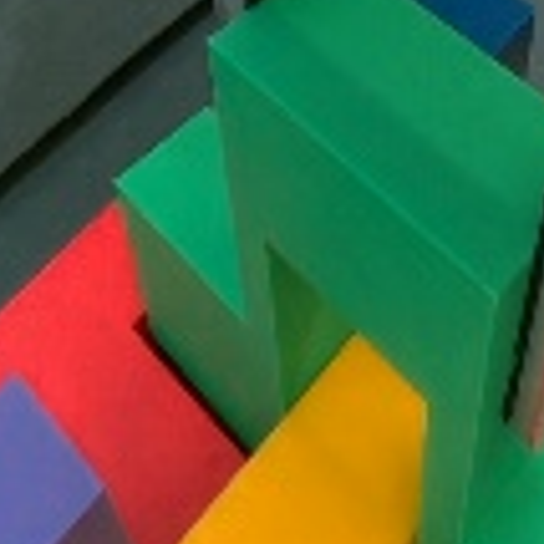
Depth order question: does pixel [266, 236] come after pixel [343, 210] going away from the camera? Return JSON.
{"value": true}
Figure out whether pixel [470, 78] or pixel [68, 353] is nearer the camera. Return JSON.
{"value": "pixel [470, 78]"}
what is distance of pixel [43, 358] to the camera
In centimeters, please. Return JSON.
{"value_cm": 23.2}
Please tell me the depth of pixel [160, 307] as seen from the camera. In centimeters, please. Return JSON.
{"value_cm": 22.6}
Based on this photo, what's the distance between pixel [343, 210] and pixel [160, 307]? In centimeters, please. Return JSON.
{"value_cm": 10.6}
